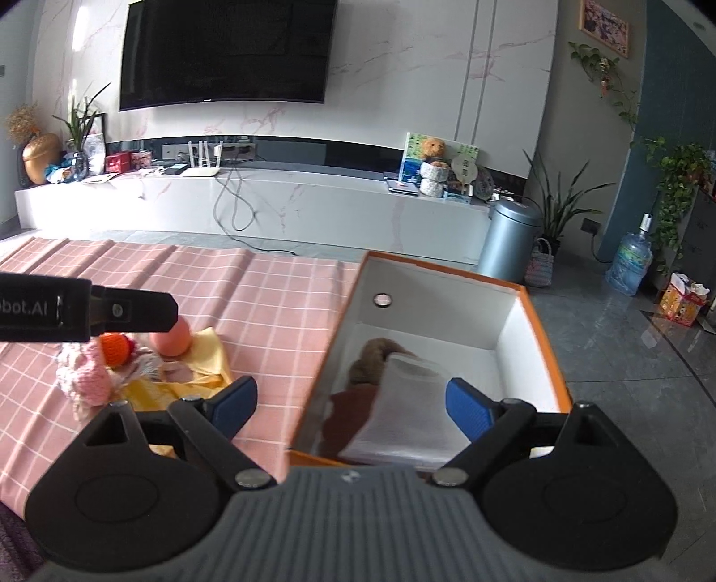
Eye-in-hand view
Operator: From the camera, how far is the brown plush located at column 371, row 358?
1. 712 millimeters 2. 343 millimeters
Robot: 2.
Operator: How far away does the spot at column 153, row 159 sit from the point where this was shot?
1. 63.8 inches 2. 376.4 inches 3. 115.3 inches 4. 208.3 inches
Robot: 1.
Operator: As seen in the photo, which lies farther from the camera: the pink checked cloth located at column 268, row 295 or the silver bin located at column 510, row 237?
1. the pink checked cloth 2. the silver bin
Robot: 2.
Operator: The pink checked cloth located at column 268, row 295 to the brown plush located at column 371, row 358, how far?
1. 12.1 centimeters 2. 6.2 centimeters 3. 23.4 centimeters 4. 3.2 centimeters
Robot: 3.
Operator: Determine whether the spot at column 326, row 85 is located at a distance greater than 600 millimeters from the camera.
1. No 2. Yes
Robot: 2.
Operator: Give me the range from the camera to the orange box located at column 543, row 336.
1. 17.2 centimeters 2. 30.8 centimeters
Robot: 2.
